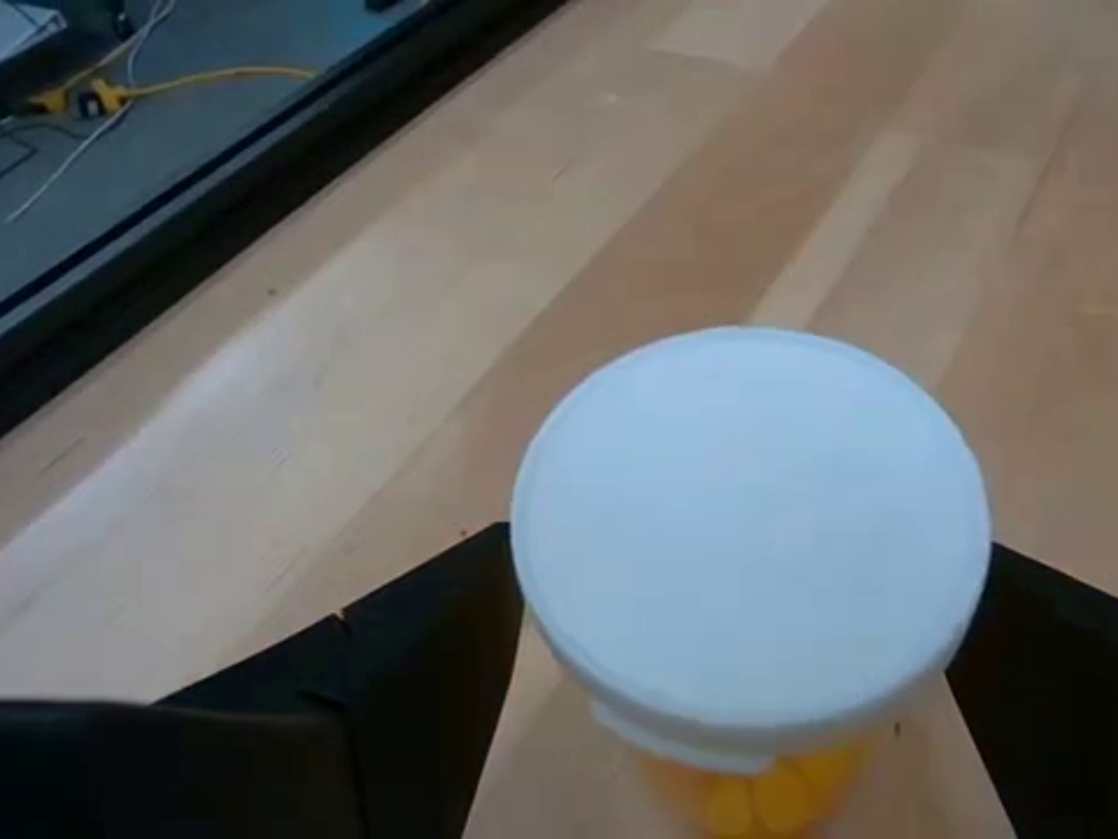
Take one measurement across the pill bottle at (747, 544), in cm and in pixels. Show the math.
Physical size ≈ 5.1 cm
Endpoints: (604, 726), (889, 366)
Apparent size = sqrt((889 - 604)^2 + (726 - 366)^2) = 459 px
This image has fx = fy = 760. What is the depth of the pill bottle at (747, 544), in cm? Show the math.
Depth = focal length * physical size / apparent size = 760 * 5.1 / 459 = 8.4 cm
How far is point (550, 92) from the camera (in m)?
0.262
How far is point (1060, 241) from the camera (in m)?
0.187
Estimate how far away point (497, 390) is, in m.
0.177
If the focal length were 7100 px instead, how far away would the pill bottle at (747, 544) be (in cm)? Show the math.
Depth = focal length * physical size / apparent size = 7100 * 5.1 / 459 = 78.9 cm
